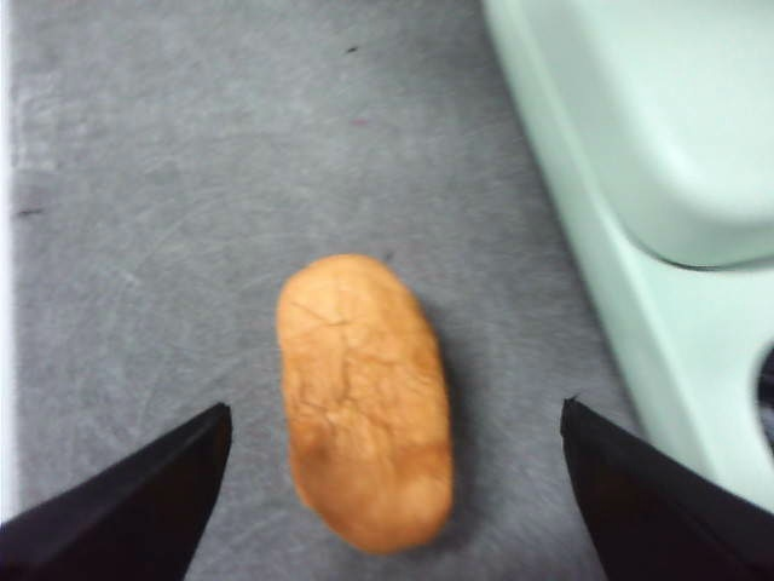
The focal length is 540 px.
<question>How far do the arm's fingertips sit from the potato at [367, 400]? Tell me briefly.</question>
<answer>The gap is 3.7 centimeters.</answer>
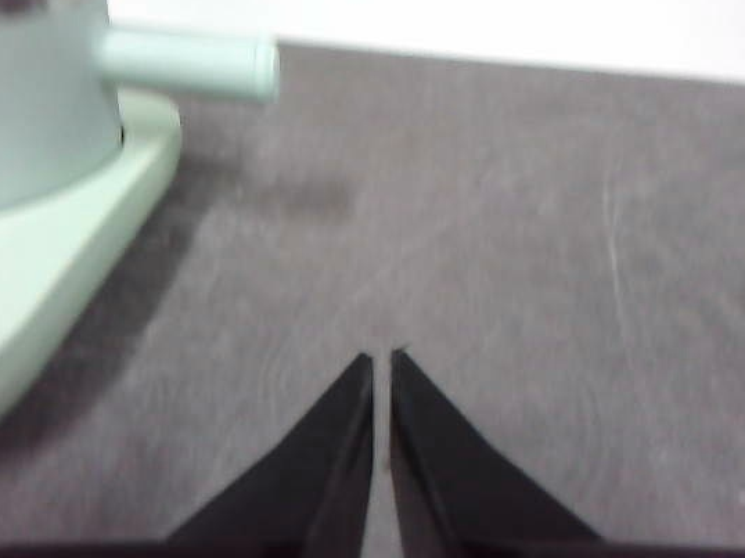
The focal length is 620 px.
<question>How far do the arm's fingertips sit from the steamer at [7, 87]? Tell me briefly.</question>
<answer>The gap is 21.5 centimeters.</answer>
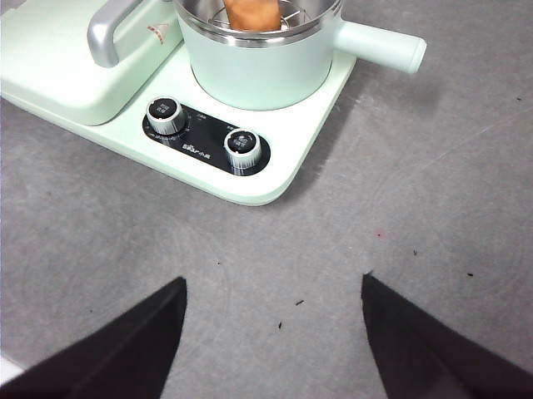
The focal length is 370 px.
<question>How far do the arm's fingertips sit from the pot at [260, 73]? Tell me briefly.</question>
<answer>The gap is 25.7 centimeters.</answer>
